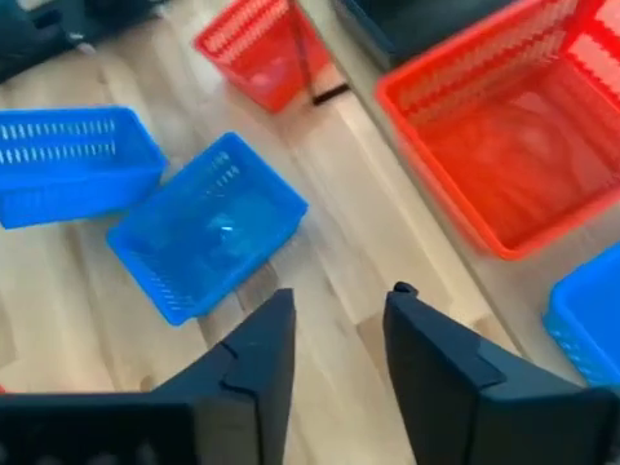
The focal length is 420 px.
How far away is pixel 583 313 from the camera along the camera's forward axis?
22.5 centimetres

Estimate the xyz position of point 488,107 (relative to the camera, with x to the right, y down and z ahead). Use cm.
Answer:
(11.4, -8.0, 26.9)

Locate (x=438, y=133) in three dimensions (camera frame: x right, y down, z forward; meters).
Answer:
(0.081, -0.063, 0.267)

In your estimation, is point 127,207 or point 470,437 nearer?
point 470,437

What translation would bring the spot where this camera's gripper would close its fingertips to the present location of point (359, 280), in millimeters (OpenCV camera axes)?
(38, 26, 281)

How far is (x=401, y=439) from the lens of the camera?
348 millimetres

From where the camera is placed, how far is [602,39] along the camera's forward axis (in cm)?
24.9

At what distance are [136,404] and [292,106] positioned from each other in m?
0.44

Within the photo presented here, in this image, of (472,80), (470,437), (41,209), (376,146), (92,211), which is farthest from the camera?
(376,146)

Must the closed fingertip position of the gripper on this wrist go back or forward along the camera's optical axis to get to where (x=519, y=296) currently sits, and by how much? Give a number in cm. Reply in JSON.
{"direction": "forward", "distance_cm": 12.1}

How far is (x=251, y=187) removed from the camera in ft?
1.40

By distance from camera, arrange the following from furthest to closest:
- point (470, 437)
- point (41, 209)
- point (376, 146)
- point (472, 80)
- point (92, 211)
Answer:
point (376, 146), point (92, 211), point (41, 209), point (472, 80), point (470, 437)

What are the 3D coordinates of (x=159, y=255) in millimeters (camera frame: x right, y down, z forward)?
(-149, 22, 411)

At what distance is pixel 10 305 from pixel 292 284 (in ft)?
0.96

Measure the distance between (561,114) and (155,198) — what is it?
320 millimetres

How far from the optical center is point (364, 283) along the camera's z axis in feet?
1.28

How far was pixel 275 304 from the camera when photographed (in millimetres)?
92

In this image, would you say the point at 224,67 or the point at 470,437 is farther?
the point at 224,67

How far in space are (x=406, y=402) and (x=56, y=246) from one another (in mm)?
453

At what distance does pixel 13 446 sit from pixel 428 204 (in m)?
0.25

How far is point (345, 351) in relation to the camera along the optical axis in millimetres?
373

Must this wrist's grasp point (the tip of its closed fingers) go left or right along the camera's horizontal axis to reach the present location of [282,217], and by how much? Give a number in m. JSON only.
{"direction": "left", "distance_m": 0.036}

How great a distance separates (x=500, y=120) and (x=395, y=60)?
0.08 m

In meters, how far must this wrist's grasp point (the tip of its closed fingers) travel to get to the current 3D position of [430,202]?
0.17

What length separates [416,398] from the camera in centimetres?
8.3

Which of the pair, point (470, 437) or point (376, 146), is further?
point (376, 146)

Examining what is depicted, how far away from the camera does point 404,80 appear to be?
22.1 centimetres
